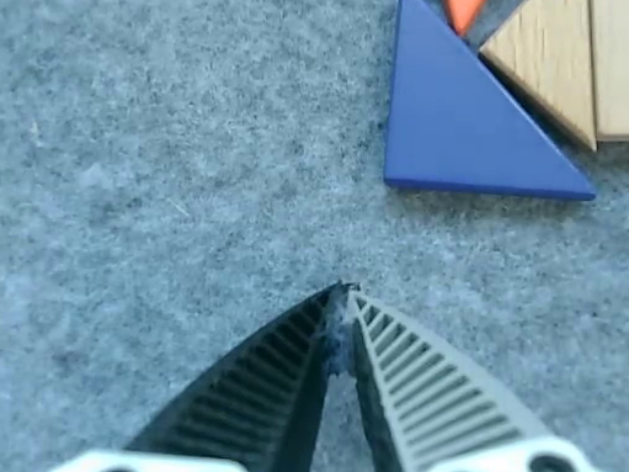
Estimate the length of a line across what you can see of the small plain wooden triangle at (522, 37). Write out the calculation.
True size ≈ 2.3 cm
Opposite edges: (486, 39), (591, 34)
Size in pixels = √((591 − 486)² + (39 − 34)²) = 105 px
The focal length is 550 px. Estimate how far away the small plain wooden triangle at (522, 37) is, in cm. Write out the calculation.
Distance = focal length × true size / size in pixels = 550 × 2.3 / 105 = 12.0 cm
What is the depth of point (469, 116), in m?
0.12
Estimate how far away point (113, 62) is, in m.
0.14
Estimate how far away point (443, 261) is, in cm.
12.9
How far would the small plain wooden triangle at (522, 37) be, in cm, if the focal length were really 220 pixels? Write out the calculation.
Distance = focal length × true size / size in pixels = 220 × 2.3 / 105 = 4.8 cm
